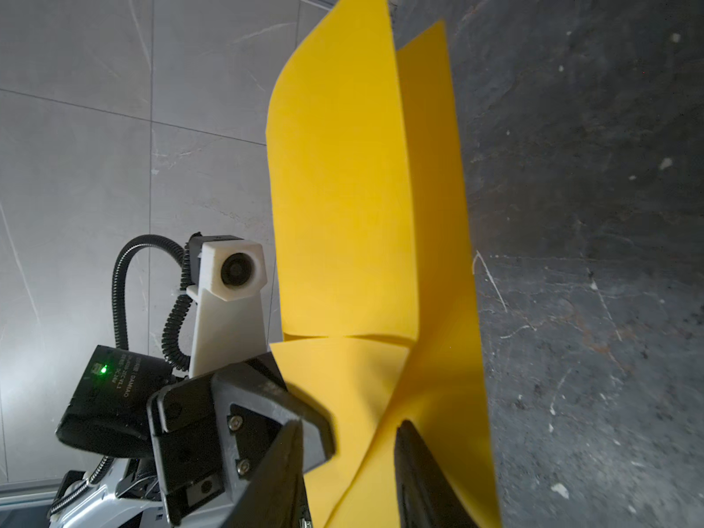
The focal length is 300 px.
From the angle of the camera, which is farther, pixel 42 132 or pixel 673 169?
pixel 42 132

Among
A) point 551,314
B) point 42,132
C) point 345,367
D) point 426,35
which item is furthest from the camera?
point 42,132

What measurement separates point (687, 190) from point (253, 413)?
26.4 cm

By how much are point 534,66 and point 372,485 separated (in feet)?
1.066

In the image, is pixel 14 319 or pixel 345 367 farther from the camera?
pixel 14 319

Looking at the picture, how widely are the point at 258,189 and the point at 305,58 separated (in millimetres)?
584

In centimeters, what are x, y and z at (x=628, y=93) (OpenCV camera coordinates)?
(18.1, -10.4, 19.5)

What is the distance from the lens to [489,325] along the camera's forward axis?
292mm

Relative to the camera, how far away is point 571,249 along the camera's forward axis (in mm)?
222

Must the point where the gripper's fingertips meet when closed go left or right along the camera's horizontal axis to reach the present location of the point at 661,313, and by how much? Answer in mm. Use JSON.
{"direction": "right", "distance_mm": 181}

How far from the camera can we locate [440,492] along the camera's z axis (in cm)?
6.3

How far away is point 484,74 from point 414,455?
36.7cm

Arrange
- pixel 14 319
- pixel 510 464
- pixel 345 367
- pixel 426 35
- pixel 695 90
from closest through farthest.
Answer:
pixel 426 35 < pixel 345 367 < pixel 695 90 < pixel 510 464 < pixel 14 319

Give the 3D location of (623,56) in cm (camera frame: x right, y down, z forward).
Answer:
(18.1, -12.9, 19.9)

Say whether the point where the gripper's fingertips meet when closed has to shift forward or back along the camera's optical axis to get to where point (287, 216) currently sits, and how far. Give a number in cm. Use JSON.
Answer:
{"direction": "forward", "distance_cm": 2.9}

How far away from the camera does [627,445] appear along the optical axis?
7.18 inches

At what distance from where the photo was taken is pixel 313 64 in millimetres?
93

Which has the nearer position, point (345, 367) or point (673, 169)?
point (345, 367)

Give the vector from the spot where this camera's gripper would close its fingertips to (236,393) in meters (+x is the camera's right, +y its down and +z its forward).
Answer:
(-0.056, 0.010, 0.054)

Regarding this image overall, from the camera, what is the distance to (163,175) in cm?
57.4

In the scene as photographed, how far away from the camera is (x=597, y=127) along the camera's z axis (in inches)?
8.30

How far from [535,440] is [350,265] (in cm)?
24.1

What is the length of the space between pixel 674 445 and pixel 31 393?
2.986ft

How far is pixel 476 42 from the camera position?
339mm

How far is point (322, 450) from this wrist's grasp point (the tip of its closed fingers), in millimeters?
22

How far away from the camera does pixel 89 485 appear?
0.876 feet

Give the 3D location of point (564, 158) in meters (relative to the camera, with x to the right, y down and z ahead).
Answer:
(0.166, -0.077, 0.232)
